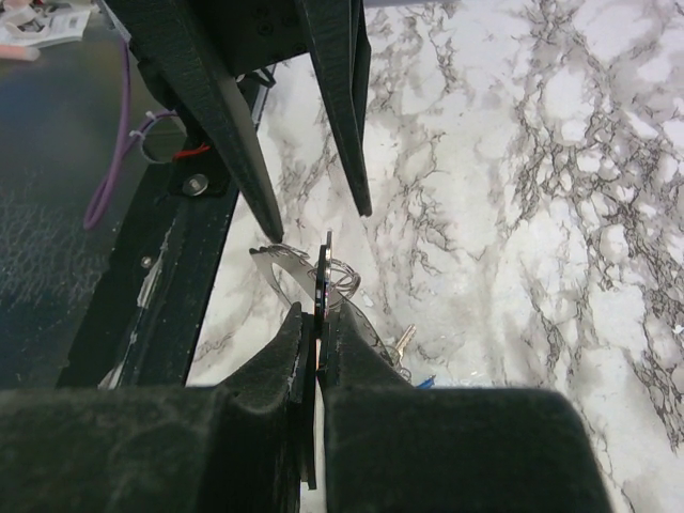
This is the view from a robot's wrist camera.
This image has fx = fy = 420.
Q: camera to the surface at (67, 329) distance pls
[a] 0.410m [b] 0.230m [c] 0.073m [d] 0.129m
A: a
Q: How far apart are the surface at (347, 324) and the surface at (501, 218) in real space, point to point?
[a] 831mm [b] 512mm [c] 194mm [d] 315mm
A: d
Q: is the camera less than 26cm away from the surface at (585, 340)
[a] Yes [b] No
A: b
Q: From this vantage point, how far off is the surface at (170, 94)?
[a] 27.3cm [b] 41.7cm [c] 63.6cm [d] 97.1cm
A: b
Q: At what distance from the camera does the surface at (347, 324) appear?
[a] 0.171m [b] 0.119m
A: b
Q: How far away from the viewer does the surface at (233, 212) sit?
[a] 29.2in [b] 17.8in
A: b
